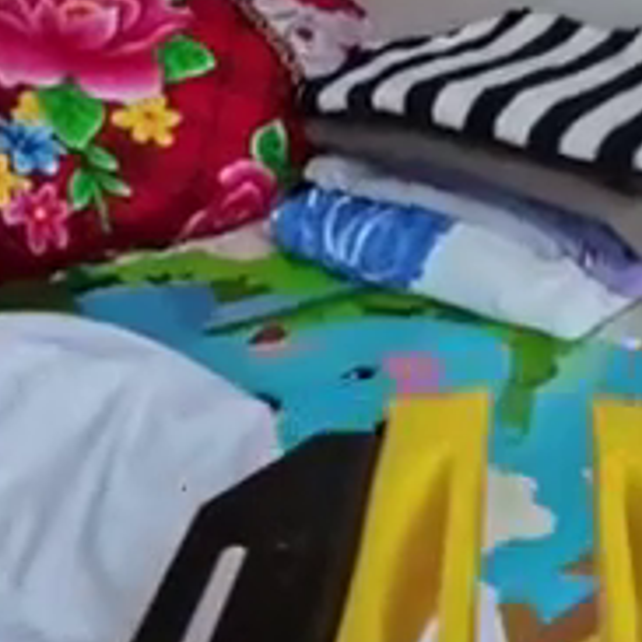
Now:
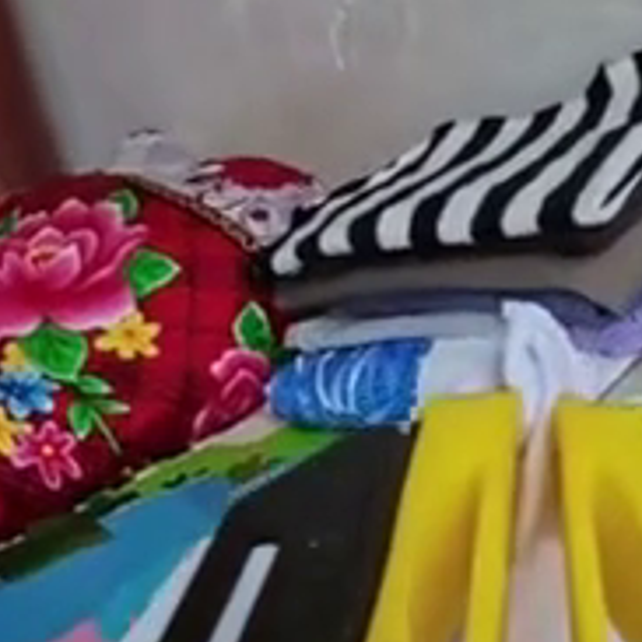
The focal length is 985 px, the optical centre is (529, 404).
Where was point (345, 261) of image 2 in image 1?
[391, 118]
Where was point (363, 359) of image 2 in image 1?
[378, 217]
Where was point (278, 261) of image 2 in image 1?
[325, 97]
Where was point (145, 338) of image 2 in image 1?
[163, 125]
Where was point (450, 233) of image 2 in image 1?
[506, 131]
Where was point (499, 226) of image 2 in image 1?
[558, 142]
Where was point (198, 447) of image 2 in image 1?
[187, 246]
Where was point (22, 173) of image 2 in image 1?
out of view
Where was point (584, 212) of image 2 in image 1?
out of view
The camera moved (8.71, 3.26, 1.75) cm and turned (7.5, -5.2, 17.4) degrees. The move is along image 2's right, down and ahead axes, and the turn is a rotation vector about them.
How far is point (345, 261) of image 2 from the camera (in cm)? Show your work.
Match in image 1: (391, 118)
Lens distortion: too large to triangulate
Depth by eye ≈ 110.4 cm
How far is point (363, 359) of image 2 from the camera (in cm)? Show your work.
Match in image 1: (378, 217)
Lens distortion: small
Corrected for the turn = (378, 217) rotated by (-7.5, 5.2, -17.4) degrees = (440, 386)
Shift in x = 440 - 363 = 77 px
Pixels from centre = 440 - 529 = -89 px
Depth = (focal length · move right - pixels from centre · move ahead) / shift = (985 · 8.71 - (-89) · 1.75) / 77 = (8579.35 - (-155.75)) / 77 = 8735.1 / 77 = 113.4 cm
